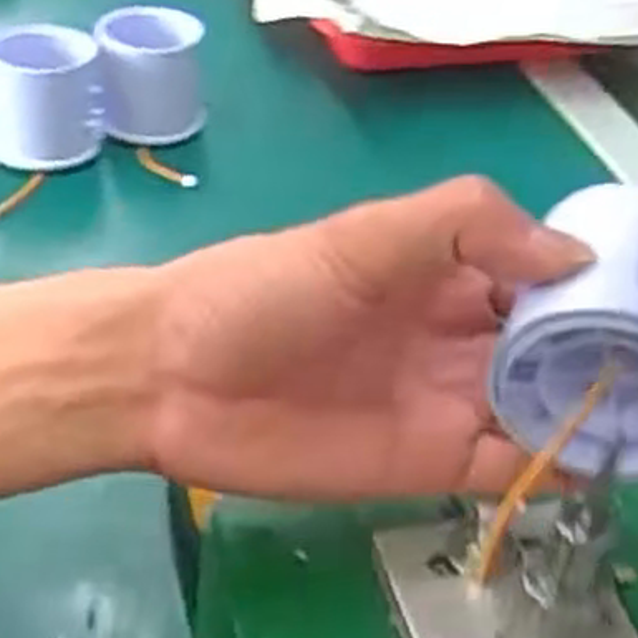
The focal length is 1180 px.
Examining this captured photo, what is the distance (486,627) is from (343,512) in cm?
5.6

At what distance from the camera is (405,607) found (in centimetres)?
31.6

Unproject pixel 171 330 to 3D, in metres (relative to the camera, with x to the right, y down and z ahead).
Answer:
(-0.038, 0.003, 0.305)

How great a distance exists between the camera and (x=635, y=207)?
278 mm

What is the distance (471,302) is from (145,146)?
0.320 meters

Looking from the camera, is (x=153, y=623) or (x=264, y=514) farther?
(x=153, y=623)

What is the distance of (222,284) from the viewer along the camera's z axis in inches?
11.83

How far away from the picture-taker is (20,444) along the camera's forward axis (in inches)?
12.35

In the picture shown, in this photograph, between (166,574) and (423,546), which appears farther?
(166,574)

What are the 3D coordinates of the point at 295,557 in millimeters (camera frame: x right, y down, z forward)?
(-7, 69, 340)

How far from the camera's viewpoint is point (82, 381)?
0.311 metres

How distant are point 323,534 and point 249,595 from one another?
0.027 m

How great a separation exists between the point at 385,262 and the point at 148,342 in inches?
2.69

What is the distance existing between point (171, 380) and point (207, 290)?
0.083 feet

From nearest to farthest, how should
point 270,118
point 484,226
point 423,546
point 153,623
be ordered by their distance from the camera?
point 484,226
point 423,546
point 153,623
point 270,118

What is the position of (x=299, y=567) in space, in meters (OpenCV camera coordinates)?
(-0.006, 0.071, 0.338)

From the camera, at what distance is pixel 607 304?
0.847 feet

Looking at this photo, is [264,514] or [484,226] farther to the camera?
[264,514]

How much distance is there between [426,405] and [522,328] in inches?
2.46

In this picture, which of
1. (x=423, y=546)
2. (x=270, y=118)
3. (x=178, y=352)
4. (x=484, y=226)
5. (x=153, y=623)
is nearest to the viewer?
(x=484, y=226)

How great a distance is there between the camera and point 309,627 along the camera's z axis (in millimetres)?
327

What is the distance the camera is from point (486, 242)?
0.887ft

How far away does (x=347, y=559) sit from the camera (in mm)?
336
